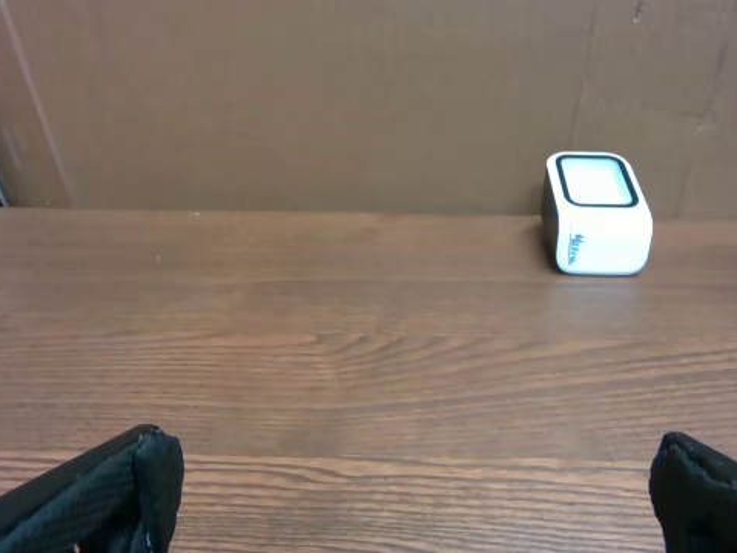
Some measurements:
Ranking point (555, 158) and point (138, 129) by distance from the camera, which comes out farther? point (138, 129)
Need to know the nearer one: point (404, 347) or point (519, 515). point (519, 515)
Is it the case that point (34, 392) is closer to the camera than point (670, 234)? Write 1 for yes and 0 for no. 1
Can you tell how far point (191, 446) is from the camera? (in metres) 0.318 m
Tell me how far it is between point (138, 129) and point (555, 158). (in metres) 0.511 m
